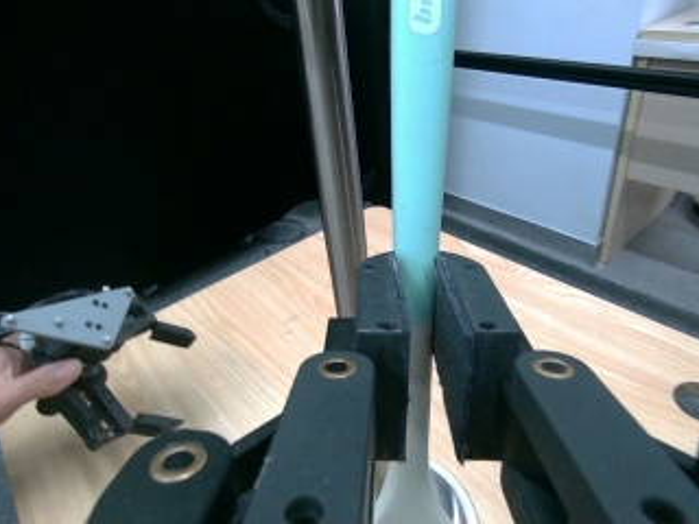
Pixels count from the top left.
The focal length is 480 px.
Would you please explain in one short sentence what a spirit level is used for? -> A spirit level is used to check whether a surface is perfectly horizontal or vertical.
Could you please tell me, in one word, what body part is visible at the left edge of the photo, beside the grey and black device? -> Hand
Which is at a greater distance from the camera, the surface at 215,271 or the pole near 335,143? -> surface at 215,271
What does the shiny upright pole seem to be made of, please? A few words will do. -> Polished metal
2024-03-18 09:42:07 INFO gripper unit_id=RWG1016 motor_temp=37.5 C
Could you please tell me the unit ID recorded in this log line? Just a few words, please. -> RWG1016
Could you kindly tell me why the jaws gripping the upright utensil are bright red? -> They're black, not red.
